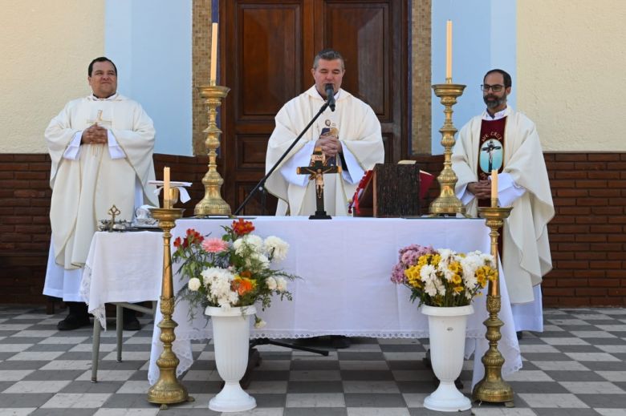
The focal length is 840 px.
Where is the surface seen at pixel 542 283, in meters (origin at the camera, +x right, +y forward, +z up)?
(2.22, 8.14, -0.73)

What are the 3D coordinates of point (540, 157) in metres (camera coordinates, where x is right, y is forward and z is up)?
(1.83, 6.74, 0.41)

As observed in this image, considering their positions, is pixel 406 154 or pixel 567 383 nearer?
pixel 567 383

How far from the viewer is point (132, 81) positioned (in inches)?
313

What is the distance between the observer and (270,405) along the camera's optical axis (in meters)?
4.56

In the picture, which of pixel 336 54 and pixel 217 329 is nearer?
pixel 217 329

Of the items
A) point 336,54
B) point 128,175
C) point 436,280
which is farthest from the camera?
point 128,175

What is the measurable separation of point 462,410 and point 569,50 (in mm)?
4771

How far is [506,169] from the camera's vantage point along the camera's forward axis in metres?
6.66

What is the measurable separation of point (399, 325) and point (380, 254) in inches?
16.5

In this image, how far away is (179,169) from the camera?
8164 millimetres

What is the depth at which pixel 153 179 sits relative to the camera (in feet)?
24.7

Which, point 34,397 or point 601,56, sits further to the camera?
point 601,56

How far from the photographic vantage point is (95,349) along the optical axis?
5148 mm

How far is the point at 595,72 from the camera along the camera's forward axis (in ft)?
26.6

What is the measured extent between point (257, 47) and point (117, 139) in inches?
78.2

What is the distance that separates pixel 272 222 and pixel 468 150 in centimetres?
275

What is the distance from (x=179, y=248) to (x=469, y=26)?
15.0 feet

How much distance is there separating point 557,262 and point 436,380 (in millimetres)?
3441

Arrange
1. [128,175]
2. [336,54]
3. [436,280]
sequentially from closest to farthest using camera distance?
1. [436,280]
2. [336,54]
3. [128,175]

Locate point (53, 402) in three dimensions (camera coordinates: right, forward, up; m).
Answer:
(-1.43, 4.63, -1.07)

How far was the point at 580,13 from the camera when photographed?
808 centimetres

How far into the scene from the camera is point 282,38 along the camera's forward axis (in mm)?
8531
